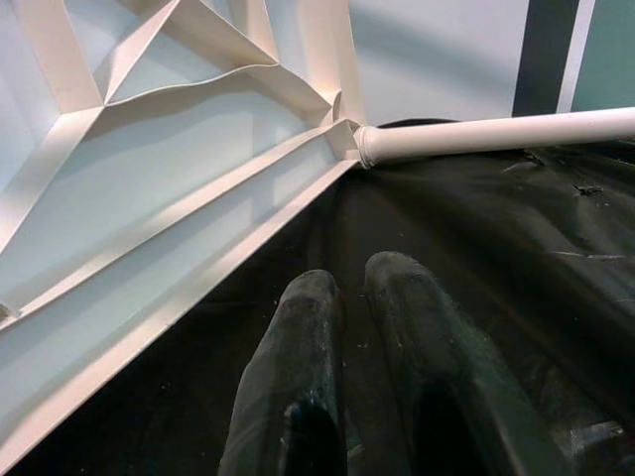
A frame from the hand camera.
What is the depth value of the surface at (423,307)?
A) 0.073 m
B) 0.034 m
A) 0.073 m
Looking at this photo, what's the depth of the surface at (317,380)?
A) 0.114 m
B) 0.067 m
B) 0.067 m
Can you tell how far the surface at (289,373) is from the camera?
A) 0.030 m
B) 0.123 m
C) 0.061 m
C) 0.061 m
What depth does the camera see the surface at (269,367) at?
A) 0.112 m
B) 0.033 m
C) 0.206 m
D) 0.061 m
D) 0.061 m
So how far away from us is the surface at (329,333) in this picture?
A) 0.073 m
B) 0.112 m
A) 0.073 m
